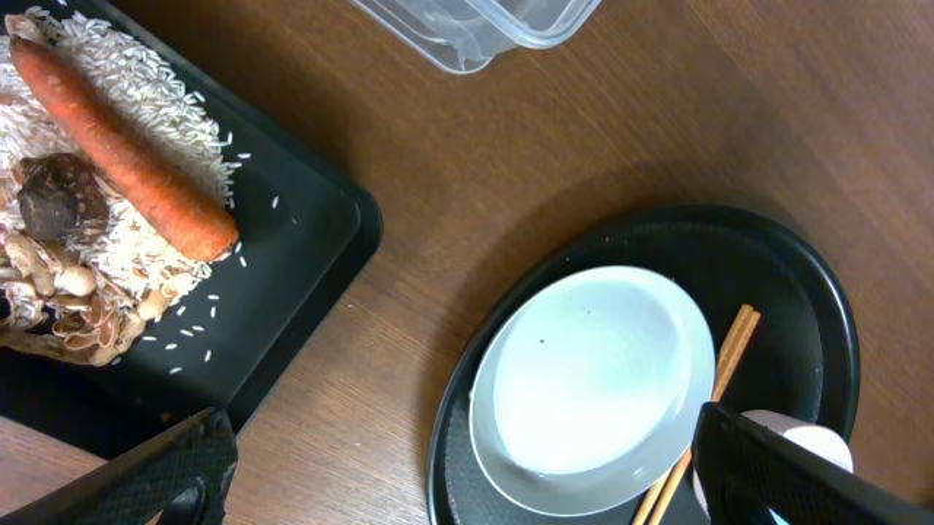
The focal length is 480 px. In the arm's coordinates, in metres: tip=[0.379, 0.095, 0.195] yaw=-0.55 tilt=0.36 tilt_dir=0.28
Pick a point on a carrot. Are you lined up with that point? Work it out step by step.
Carrot: at (190, 219)
Going straight down, the gripper lands at: (383, 257)
Gap right in the picture ≈ -0.095 m
Gap up in the picture ≈ 0.029 m
Picture right, in the arm's axes = (cos(yaw), sin(yaw)) = (cos(-0.55), sin(-0.55)) = (0.853, -0.523)
Picture up, in the arm's axes = (-sin(yaw), cos(yaw)) = (0.523, 0.853)
Move = gap right × picture right + gap up × picture up = -0.095 × (0.853, -0.523) + 0.029 × (0.523, 0.853) = (-0.066, 0.074) m
Goal = tip + move = (0.379, 0.095) + (-0.066, 0.074) = (0.313, 0.169) m
Length of the move = √((-0.066)² + 0.074²) = 0.099 m
Lined up (within 0.02 m)? 0.099 ≥ 0.02, so no
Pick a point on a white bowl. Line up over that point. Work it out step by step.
White bowl: at (594, 379)
Going straight down, the gripper lands at: (383, 257)
Gap right in the picture ≈ 0.147 m
Gap up in the picture ≈ -0.095 m
Picture right, in the arm's axes = (cos(yaw), sin(yaw)) = (cos(-0.55), sin(-0.55)) = (0.853, -0.523)
Picture up, in the arm's axes = (-sin(yaw), cos(yaw)) = (0.523, 0.853)
Move = gap right × picture right + gap up × picture up = 0.147 × (0.853, -0.523) + (-0.095) × (0.523, 0.853) = (0.076, -0.158) m
Goal = tip + move = (0.379, 0.095) + (0.076, -0.158) = (0.455, -0.063) m
Length of the move = √(0.076² + (-0.158)²) = 0.175 m
Lined up to begin with (within 0.02 m)? 0.175 ≥ 0.02, so no
